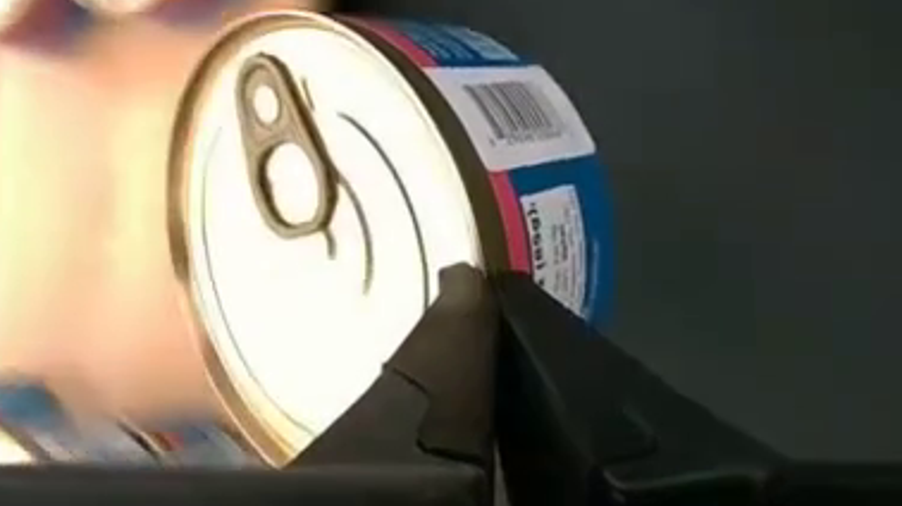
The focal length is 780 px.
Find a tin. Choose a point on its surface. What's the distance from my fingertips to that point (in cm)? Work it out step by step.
Where the fingertips would meet: at (490, 317), depth ≈ 11.0 cm
Tin: at (382, 158), depth ≈ 12.3 cm
Forward = object depth − fingertip depth = 12.3 − 11.0 = 1.3 cm
Right of the fingertips ≈ -1.6 cm
Down from the fingertips ≈ -2.3 cm
Total distance = √(forward² + right² + down²) = √(1.3² + (-1.6)² + (-2.3)²) = 3.1 cm
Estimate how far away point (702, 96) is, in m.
0.26
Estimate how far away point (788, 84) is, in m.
0.25
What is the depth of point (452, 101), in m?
0.12
